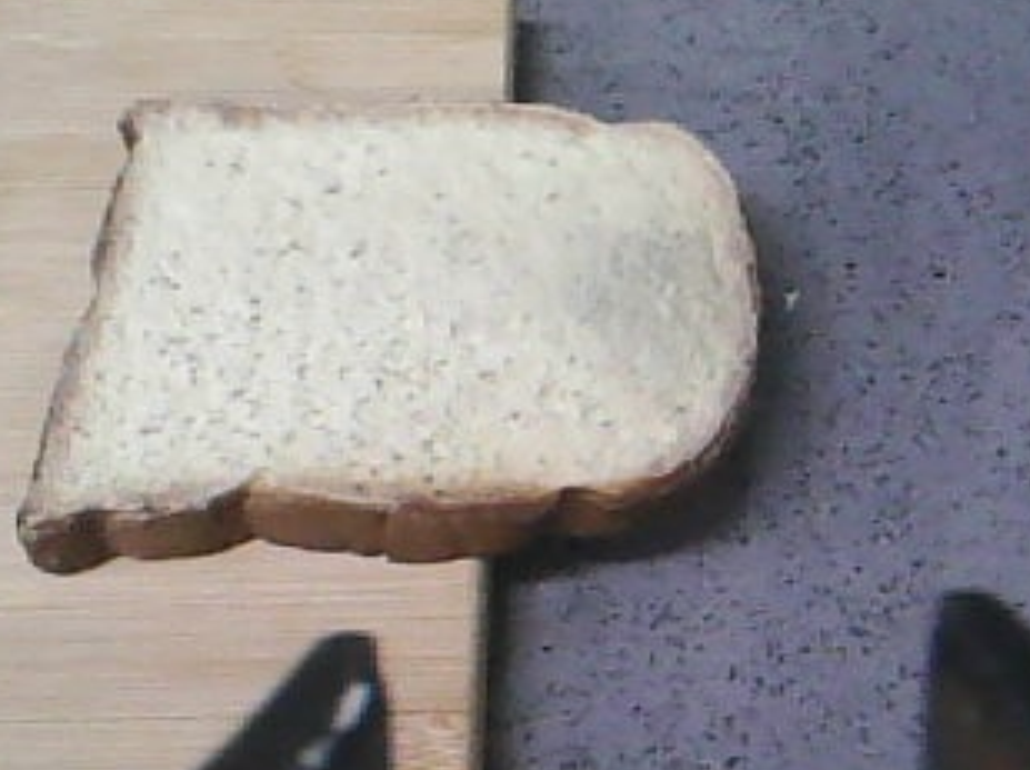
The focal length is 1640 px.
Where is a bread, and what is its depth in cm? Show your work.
Position in the image: (388, 328)
Endpoints: (75, 338), (755, 338)
Apparent span = 755 - 75 = 680 px
Actual span ≈ 13.5 cm
Distance from the camera = focal length * actual span / apparent span = 1640 * 13.5 / 680 = 32.6 cm
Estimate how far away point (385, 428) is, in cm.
31.5
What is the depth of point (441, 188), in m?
0.35
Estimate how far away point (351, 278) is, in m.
0.34
